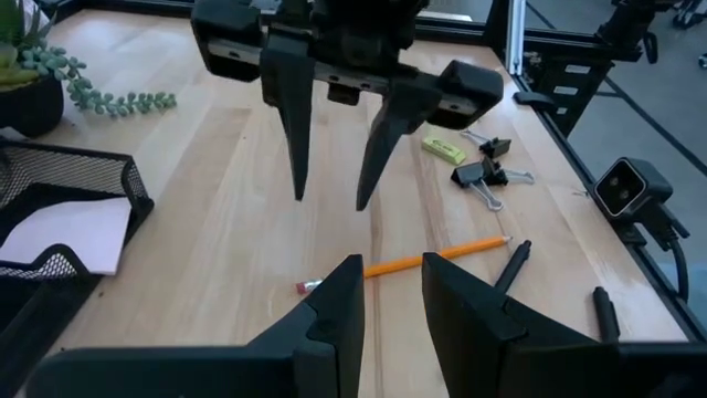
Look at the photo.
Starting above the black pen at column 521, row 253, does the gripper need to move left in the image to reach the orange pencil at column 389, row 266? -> yes
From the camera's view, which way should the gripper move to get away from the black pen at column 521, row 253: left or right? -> left
